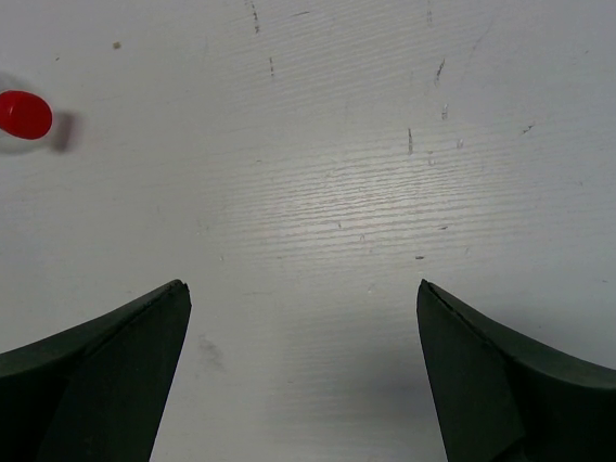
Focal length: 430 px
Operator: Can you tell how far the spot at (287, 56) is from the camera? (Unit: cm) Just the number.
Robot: 27.9
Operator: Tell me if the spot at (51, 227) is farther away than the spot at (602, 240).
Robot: yes
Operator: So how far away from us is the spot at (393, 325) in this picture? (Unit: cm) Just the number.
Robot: 24.7
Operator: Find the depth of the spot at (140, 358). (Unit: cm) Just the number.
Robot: 10.7
